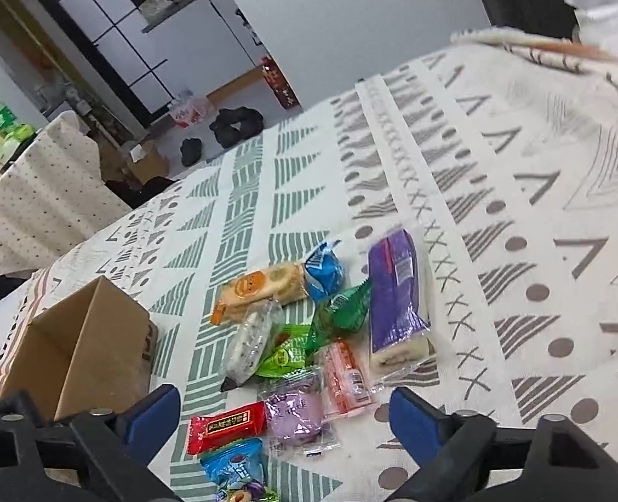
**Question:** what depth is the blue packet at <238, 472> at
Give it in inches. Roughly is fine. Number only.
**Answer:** 9

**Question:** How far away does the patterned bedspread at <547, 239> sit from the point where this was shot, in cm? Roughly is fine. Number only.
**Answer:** 27

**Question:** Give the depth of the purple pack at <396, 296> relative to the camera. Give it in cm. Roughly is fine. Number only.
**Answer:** 28

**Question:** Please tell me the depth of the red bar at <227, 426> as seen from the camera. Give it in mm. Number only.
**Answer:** 274

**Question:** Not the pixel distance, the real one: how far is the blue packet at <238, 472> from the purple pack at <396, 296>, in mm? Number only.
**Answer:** 162

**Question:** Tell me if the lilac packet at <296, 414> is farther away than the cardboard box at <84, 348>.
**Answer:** Nope.

